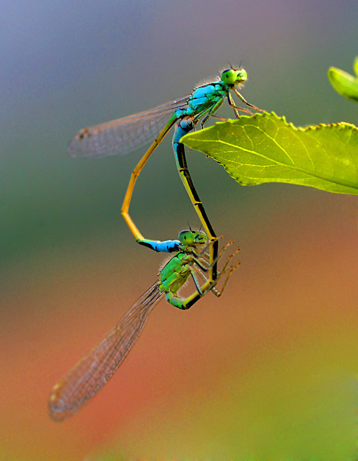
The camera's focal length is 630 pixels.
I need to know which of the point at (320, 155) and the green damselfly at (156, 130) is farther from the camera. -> the green damselfly at (156, 130)
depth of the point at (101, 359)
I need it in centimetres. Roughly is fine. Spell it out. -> seven centimetres
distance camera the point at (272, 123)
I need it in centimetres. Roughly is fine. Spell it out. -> four centimetres
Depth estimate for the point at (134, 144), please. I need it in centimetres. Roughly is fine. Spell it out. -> seven centimetres
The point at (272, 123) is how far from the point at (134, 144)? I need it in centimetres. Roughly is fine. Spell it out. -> three centimetres
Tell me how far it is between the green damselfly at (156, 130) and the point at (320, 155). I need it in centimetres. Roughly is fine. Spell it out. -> three centimetres
